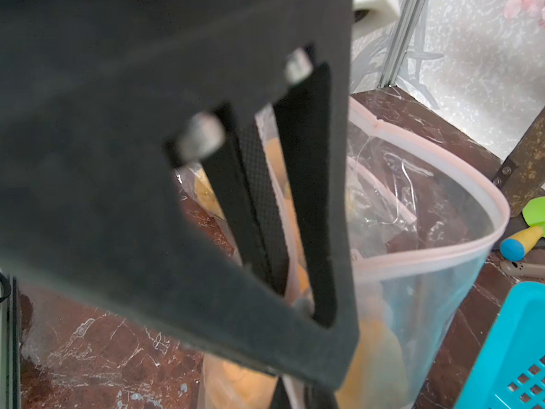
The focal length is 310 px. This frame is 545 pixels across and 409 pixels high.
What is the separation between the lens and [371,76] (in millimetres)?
725

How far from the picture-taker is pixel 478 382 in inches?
7.14

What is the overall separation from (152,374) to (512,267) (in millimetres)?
411

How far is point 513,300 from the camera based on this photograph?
0.726ft

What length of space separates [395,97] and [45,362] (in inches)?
26.73

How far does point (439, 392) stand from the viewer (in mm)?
276

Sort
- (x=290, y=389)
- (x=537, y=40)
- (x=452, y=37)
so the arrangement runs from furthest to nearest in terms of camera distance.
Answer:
(x=452, y=37), (x=537, y=40), (x=290, y=389)

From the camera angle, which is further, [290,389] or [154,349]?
[154,349]

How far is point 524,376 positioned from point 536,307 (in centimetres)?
7.4

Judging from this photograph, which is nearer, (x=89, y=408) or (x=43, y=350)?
(x=89, y=408)

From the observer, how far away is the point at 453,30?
0.582 m

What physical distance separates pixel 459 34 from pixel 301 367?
0.718 meters

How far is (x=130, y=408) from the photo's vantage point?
25.7cm

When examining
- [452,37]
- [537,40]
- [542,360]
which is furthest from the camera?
[452,37]

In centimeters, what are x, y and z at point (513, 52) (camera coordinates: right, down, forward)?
(42.6, -25.1, 50.2)

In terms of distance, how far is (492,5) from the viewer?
20.08 inches

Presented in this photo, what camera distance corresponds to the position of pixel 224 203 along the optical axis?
8.3cm

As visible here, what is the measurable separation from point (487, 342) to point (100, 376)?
290mm

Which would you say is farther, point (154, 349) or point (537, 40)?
point (537, 40)

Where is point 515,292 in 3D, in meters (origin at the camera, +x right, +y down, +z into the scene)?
(0.186, 0.063, 0.226)

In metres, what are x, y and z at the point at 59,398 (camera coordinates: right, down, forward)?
(-0.159, 0.135, 0.260)

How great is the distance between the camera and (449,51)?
598mm

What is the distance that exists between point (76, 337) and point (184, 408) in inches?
4.38
